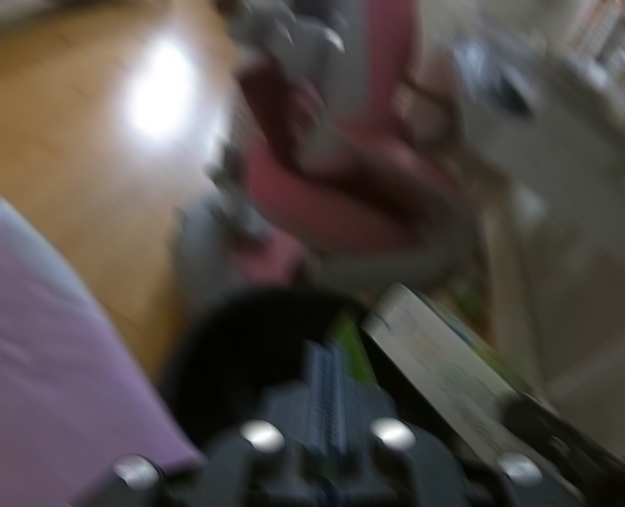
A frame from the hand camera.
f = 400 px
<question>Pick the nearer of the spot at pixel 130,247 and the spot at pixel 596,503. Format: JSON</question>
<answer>{"estimate": "spot at pixel 596,503"}</answer>
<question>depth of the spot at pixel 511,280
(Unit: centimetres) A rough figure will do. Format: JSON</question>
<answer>{"estimate_cm": 95}</answer>
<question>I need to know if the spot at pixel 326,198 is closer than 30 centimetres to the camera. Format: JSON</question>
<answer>{"estimate": false}</answer>
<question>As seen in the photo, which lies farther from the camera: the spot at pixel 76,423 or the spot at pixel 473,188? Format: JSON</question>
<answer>{"estimate": "spot at pixel 473,188"}</answer>
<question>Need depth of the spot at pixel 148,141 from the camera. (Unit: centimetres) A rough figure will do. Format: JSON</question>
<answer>{"estimate_cm": 115}</answer>
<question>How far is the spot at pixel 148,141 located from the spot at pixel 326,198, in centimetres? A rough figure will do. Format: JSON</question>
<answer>{"estimate_cm": 83}</answer>
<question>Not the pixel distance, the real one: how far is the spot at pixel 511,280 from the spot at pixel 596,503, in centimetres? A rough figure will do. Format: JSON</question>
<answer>{"estimate_cm": 94}</answer>
